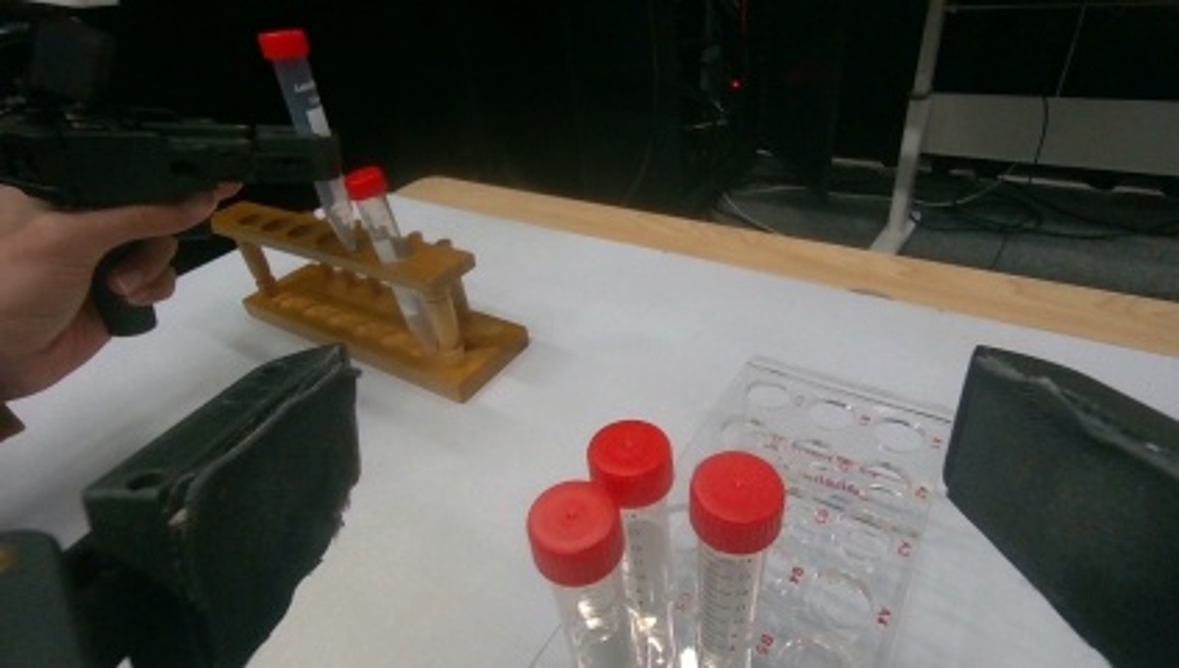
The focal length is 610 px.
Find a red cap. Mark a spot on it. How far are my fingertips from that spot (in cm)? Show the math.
Where the fingertips would meet: pixel (636, 368), depth ~ 11.2 cm
Red cap: pixel (738, 488), depth ~ 13.3 cm
Forward = object depth - fingertip depth = 13.3 - 11.2 = 2.1 cm
Right of the fingertips ~ 2.4 cm
Down from the fingertips ~ 2.8 cm
Straight-line distance = sqrt(forward**2 + right**2 + down**2) = sqrt(2.1**2 + 2.4**2 + 2.8**2) = 4.2 cm
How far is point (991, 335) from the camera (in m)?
0.358
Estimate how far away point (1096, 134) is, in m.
1.347
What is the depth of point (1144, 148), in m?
1.322
